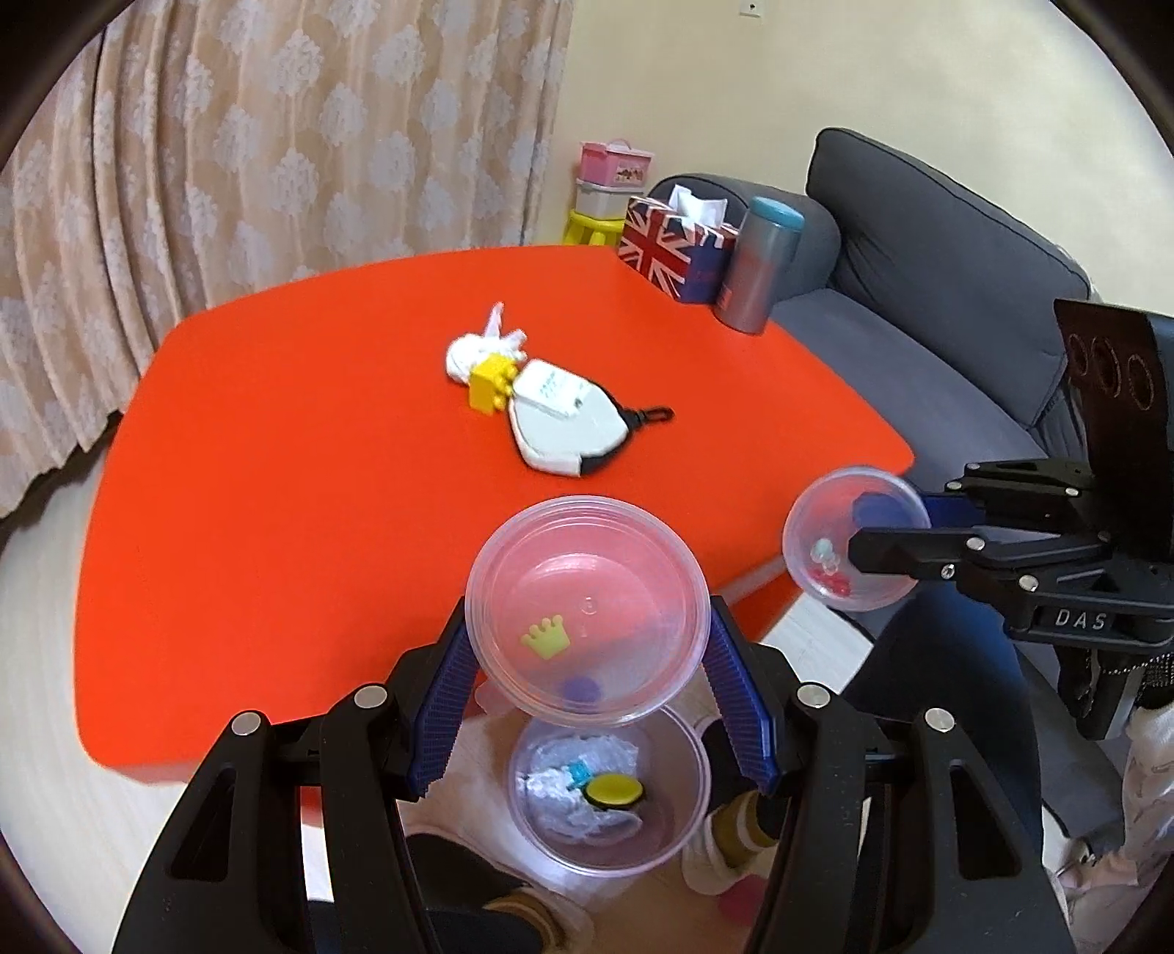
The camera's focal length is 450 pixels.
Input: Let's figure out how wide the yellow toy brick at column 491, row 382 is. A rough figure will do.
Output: Around 31 millimeters.
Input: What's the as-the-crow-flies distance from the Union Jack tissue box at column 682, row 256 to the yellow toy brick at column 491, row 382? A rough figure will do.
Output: Around 320 millimeters.
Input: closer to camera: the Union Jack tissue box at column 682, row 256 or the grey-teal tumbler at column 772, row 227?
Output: The grey-teal tumbler.
